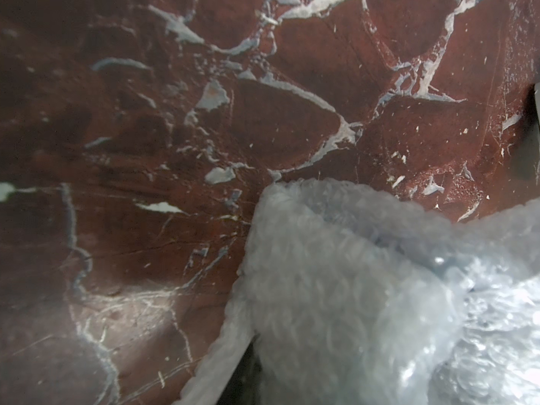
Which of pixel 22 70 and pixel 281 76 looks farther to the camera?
pixel 281 76

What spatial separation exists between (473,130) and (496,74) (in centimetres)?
4.8

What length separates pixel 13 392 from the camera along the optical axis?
11.1 centimetres

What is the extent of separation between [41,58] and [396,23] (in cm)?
16.4

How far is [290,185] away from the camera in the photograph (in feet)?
0.43

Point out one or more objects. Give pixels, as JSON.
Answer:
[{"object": "crumpled sheet", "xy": [375, 309]}]

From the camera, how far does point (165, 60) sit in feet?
0.34

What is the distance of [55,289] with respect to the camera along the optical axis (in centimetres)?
10.9

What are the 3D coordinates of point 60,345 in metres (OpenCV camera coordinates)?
(-0.082, 0.053, 0.113)

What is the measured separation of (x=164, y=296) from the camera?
124mm

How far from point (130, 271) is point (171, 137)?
0.06 m

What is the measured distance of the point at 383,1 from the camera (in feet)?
0.44

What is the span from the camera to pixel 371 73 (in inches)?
5.51

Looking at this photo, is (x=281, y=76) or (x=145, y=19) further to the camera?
(x=281, y=76)

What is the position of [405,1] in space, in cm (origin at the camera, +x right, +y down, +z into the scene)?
(7.9, -11.0, 13.8)

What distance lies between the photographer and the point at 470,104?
178mm

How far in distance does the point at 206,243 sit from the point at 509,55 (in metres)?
0.27
